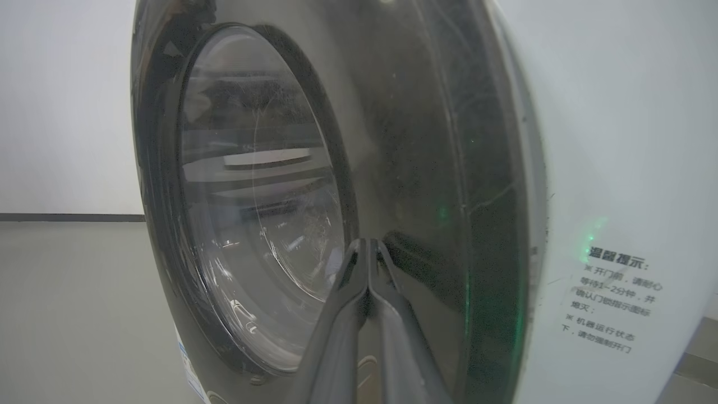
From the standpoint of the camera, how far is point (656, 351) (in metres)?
0.093

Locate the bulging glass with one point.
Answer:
(252, 196)

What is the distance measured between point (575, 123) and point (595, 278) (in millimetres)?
58

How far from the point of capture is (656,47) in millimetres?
80

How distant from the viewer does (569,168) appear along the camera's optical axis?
0.100 m

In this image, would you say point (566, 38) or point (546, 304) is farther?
point (546, 304)

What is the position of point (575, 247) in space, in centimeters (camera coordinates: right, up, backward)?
(8.3, -1.8, -10.3)

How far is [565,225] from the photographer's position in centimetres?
10.4

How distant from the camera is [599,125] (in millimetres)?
92

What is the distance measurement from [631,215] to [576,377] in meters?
0.070

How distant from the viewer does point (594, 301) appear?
10.2 cm

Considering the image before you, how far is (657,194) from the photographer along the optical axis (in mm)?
86

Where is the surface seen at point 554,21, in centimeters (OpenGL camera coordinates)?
(6.9, 6.2, -9.4)

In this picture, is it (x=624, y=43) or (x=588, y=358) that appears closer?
(x=624, y=43)

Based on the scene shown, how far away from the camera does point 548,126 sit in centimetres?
10.1

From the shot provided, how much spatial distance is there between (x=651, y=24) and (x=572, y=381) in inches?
5.25
